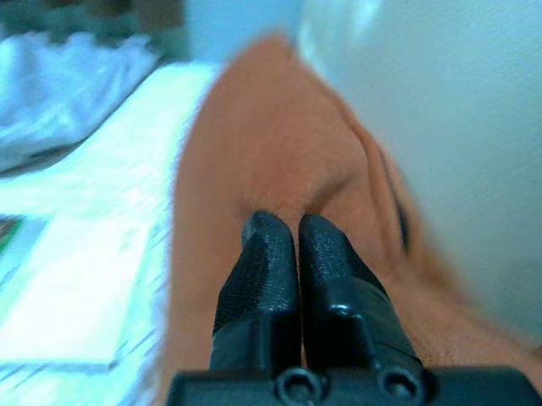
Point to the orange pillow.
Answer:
(279, 160)

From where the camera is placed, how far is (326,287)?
0.216 feet

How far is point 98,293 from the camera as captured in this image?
39.0 centimetres

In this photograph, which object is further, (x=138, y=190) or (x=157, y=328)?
(x=138, y=190)

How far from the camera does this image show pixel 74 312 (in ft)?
1.214

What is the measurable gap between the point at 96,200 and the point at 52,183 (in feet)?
0.308

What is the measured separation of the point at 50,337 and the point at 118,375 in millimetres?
84

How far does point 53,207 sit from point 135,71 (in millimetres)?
514

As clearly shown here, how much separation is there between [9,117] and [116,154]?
8.93 inches

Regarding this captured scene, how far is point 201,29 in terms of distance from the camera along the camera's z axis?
3.145 feet

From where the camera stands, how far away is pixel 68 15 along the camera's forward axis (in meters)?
0.947

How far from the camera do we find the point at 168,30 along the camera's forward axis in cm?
92.6

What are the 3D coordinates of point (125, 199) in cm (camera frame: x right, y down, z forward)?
(-22.3, -0.4, 51.9)

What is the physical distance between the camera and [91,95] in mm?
759

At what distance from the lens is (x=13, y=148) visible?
52.8 centimetres

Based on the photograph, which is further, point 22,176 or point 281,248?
point 22,176

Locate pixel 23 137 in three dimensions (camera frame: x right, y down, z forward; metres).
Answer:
(-0.396, -0.103, 0.540)

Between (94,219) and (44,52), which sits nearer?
(94,219)
